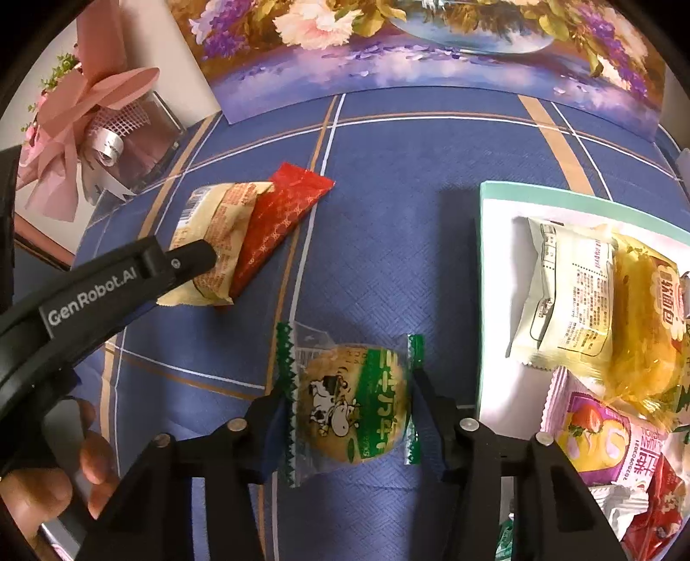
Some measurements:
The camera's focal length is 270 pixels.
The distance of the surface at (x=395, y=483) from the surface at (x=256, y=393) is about ninety-four millimetres.
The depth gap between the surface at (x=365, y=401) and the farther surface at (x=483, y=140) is sixty-eight millimetres.
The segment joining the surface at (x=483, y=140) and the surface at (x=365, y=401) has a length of two hundred four millimetres.
